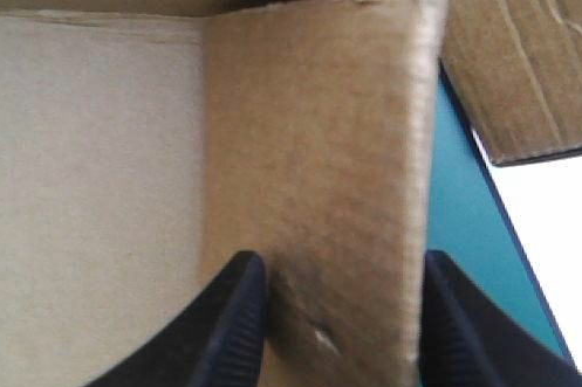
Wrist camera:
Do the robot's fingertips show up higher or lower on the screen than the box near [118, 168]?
lower
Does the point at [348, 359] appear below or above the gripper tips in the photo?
below
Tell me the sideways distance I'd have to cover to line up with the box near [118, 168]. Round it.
3in left
